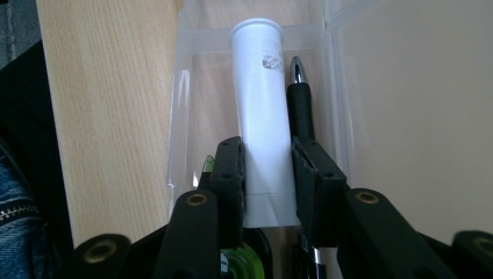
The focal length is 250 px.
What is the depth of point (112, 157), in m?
0.13
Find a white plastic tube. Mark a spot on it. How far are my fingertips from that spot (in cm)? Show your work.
Where the fingertips would meet: at (265, 158), depth ~ 11.2 cm
White plastic tube: at (257, 33), depth ~ 10.1 cm
Ahead = object depth - fingertip depth = 10.1 - 11.2 = -1.1 cm
Right of the fingertips ~ -0.4 cm
Down from the fingertips ~ -5.1 cm
Total distance = sqrt(ahead**2 + right**2 + down**2) = sqrt((-1.1)**2 + (-0.4)**2 + (-5.1)**2) = 5.2 cm
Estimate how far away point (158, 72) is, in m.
0.14
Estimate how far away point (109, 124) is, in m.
0.14
